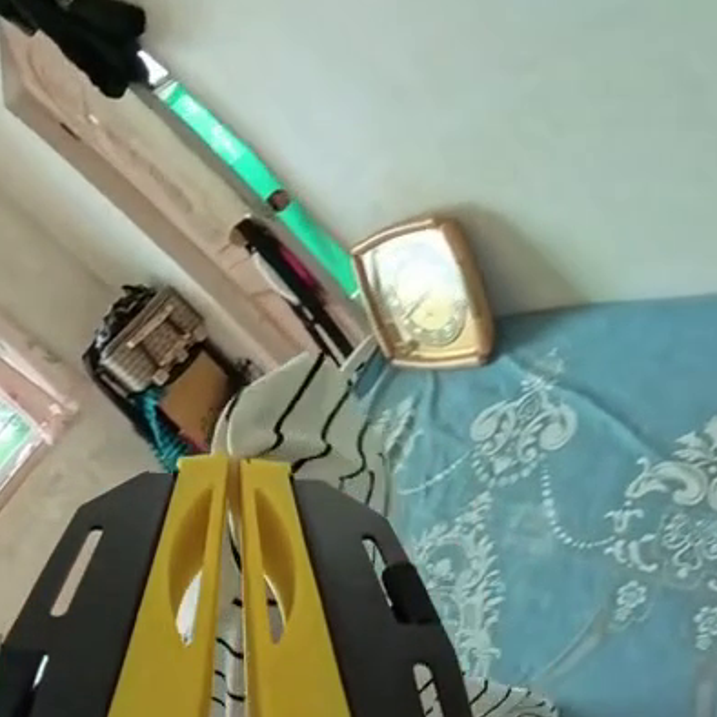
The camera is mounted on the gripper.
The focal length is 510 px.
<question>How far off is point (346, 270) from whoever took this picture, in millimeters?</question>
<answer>The depth is 1723 mm.</answer>
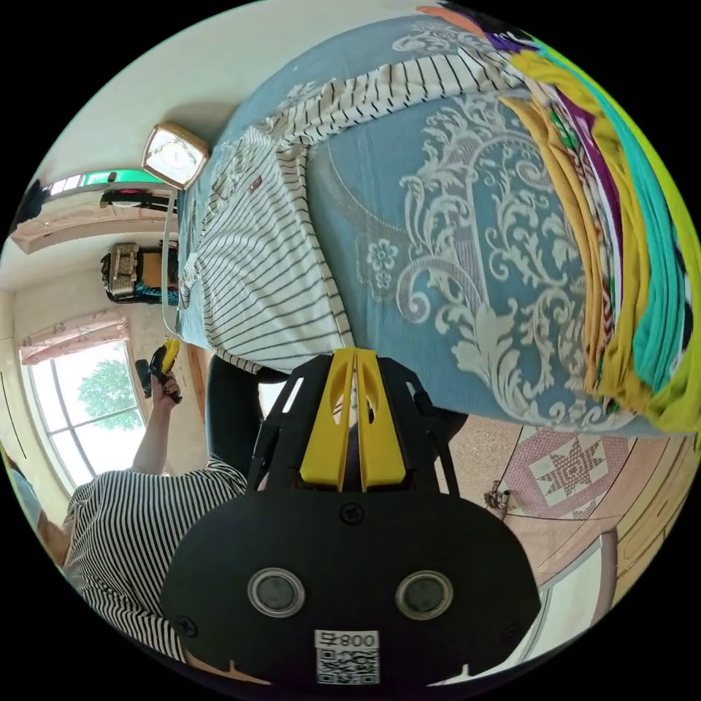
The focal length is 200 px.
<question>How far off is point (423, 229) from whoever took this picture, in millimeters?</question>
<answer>The depth is 204 mm.</answer>
